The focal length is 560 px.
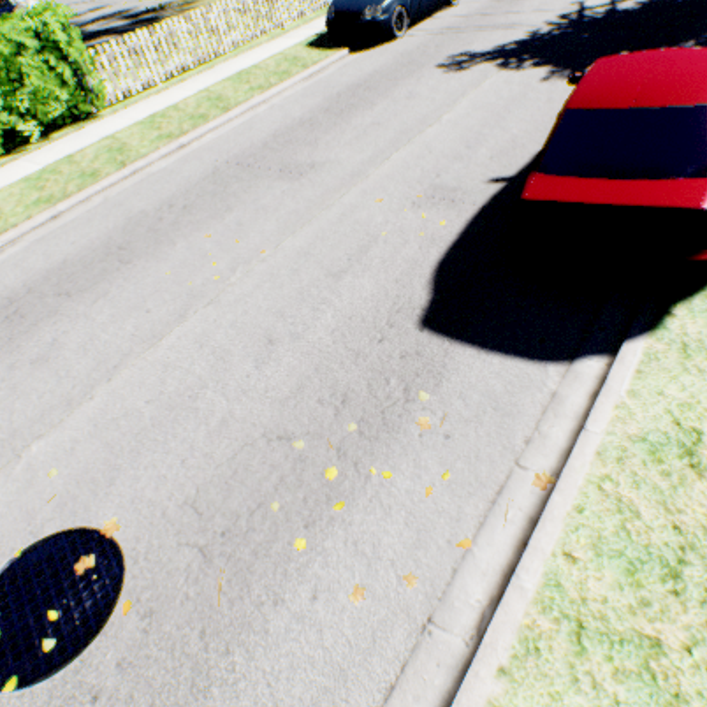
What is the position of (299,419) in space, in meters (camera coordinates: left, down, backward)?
(0.47, 0.58, -5.13)

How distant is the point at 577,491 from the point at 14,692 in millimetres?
3965

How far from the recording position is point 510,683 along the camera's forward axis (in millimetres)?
3262

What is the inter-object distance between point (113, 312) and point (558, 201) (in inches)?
206

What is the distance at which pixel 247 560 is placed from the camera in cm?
425

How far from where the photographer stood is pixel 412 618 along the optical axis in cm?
373

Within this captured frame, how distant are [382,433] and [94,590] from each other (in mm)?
2432

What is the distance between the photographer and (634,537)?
370 cm

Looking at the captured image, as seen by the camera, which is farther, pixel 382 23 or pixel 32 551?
pixel 382 23

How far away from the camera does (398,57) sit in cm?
1279

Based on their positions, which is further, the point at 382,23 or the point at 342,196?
the point at 382,23

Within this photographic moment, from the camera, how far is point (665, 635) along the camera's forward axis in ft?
10.7

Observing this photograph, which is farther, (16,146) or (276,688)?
(16,146)

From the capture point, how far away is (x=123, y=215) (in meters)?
8.96

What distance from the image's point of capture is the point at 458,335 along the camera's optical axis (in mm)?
5558

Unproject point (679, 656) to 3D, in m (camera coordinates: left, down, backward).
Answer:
(-1.83, 1.68, -3.18)

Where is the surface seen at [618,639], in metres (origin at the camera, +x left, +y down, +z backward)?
(-1.54, 1.64, -3.30)

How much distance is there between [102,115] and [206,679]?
13.2 meters

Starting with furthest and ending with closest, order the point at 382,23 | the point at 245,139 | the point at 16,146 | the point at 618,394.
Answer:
1. the point at 382,23
2. the point at 16,146
3. the point at 245,139
4. the point at 618,394

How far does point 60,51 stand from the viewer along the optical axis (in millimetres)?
12049

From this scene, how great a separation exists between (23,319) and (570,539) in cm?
673

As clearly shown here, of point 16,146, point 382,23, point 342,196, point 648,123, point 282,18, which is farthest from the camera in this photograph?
point 282,18

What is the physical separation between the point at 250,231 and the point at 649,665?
6565 millimetres
